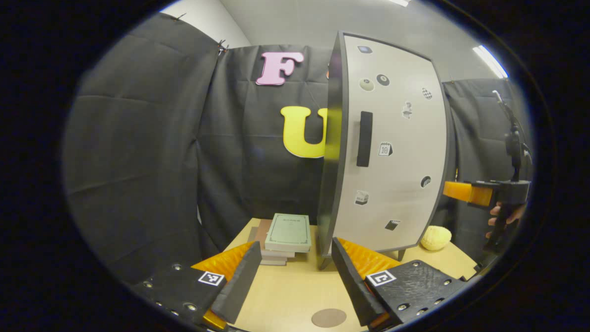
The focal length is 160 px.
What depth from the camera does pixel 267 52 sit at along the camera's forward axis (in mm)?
867

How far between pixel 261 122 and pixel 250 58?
59.0 centimetres

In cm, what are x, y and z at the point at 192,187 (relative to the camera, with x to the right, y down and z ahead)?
(-58.2, 14.4, 76.2)

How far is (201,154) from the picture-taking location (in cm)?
82.4

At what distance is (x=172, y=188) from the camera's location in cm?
63.3

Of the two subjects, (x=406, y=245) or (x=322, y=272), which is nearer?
(x=406, y=245)

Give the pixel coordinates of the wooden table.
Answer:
(282, 299)

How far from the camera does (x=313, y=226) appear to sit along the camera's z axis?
86.6 centimetres

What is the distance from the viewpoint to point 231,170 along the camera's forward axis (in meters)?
0.859

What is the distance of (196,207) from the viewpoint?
77.5 cm

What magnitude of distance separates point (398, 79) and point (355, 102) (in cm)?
18.0

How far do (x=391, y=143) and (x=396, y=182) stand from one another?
0.121 meters

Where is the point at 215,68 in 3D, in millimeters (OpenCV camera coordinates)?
(-570, -781, 816)

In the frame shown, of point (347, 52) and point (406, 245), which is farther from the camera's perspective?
point (406, 245)

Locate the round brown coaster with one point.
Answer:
(328, 317)

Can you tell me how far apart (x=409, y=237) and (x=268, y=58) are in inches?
54.17

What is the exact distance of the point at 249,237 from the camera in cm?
65.3

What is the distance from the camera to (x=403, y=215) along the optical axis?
1.241ft
